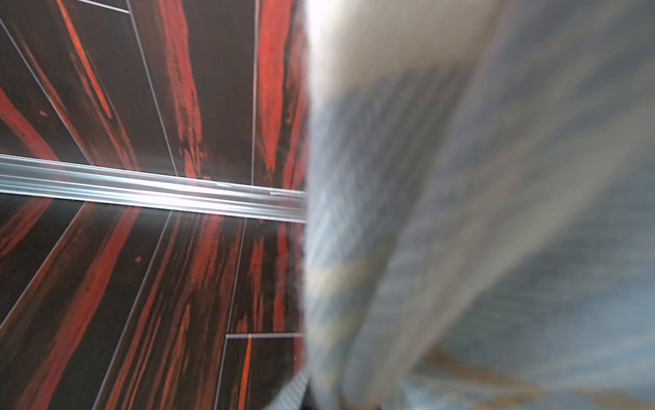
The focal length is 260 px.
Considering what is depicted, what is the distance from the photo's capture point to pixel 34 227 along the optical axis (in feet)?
1.100

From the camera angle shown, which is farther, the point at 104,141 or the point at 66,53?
the point at 104,141

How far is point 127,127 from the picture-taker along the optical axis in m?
0.323

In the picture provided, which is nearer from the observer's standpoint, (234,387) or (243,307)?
(234,387)

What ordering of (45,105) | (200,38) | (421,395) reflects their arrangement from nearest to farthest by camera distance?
(421,395)
(200,38)
(45,105)

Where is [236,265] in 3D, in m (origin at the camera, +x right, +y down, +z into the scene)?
(-0.132, 0.082, 0.375)

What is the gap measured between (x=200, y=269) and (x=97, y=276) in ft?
0.377

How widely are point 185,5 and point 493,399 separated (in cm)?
33.1

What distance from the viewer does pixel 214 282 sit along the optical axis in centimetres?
35.5

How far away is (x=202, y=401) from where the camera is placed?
0.226 feet

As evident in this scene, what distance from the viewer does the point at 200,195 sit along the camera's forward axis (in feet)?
1.306

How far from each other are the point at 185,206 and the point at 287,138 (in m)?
0.191

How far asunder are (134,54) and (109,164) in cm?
18.3

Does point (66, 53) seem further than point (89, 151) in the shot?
No

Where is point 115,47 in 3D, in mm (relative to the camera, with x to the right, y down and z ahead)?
(-209, -146, 251)

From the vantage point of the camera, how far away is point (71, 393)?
262mm

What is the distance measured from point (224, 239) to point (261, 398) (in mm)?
201

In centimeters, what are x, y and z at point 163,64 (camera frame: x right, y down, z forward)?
(-17.3, -13.9, 26.7)

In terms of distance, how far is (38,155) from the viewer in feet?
1.145

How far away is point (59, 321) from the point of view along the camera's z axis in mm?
290

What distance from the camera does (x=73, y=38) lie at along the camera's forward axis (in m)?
0.243

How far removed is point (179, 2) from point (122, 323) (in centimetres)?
32.6

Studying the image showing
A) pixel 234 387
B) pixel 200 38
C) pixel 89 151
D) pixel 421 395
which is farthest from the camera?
pixel 89 151
